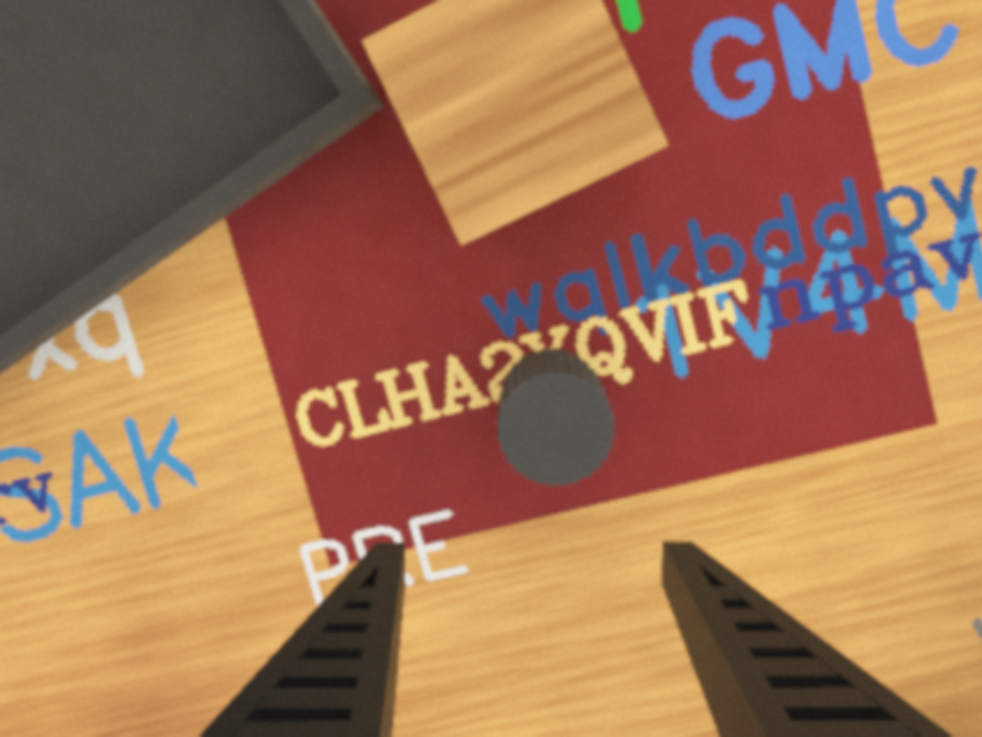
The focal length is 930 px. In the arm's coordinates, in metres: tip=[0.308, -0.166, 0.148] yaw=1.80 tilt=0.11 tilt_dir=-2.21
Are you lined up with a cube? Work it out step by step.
Cube: at (515, 89)
Where the gripper would land: (528, 446)
Offset right in the picture: about -0.003 m
Offset up in the picture: about 0.066 m
Picture right, in the arm's axes = (cos(yaw), sin(yaw)) = (cos(1.80), sin(1.80)) = (-0.227, 0.974)
Picture up, in the arm's axes = (-sin(yaw), cos(yaw)) = (-0.974, -0.227)
Move = offset right * picture right + offset up * picture up = -0.003 * (-0.227, 0.974) + 0.066 * (-0.974, -0.227) = (-0.064, -0.018) m
Target = tip + move = (0.308, -0.166) + (-0.064, -0.018) = (0.244, -0.184) m
Distance to move = sqrt((-0.064)^2 + (-0.018)^2) = 0.066 m
Lined up (within 0.02 m)? 0.066 >= 0.02, so no
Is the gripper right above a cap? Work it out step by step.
Cap: at (554, 418)
Where the gripper would land: (528, 446)
Offset right in the picture: about 0.005 m
Offset up in the picture: about 0.006 m
Picture right, in the arm's axes = (cos(yaw), sin(yaw)) = (cos(1.80), sin(1.80)) = (-0.227, 0.974)
Picture up, in the arm's axes = (-sin(yaw), cos(yaw)) = (-0.974, -0.227)
Move = offset right * picture right + offset up * picture up = 0.005 * (-0.227, 0.974) + 0.006 * (-0.974, -0.227) = (-0.007, 0.004) m
Target = tip + move = (0.308, -0.166) + (-0.007, 0.004) = (0.301, -0.162) m
Distance to move = sqrt((-0.007)^2 + 0.004^2) = 0.008 m
Lined up (within 0.02 m)? 0.008 < 0.02, so yes
